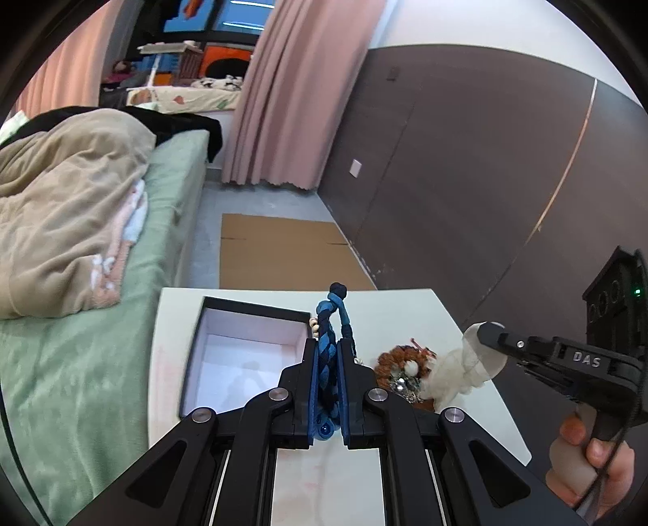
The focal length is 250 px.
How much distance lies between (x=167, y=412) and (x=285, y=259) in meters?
0.97

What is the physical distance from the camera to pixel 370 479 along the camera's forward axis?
0.581 ft

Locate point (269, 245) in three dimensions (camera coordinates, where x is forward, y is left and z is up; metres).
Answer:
(1.151, 0.267, 0.170)

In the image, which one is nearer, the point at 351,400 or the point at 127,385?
the point at 351,400

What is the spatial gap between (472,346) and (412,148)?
984mm

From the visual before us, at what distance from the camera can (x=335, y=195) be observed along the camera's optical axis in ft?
5.05

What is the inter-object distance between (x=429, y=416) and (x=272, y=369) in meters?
0.20

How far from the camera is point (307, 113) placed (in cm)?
129.6

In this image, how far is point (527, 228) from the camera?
508mm

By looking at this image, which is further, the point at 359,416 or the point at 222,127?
the point at 222,127

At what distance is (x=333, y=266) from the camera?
3.848 feet

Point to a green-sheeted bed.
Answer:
(81, 363)

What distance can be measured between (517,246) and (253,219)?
121.3cm

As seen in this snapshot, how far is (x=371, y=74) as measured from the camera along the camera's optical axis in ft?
3.65

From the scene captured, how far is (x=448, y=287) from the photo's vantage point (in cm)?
78.2

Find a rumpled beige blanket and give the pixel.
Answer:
(60, 210)

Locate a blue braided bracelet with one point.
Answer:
(329, 331)

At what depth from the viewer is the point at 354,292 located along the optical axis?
0.37 m

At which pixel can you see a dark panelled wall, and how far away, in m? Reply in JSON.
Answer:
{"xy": [485, 162], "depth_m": 0.613}

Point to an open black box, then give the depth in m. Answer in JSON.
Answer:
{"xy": [195, 348], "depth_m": 0.181}

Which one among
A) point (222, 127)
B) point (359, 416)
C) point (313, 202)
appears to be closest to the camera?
point (359, 416)

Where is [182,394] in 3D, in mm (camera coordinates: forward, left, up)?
(143, 102, -81)
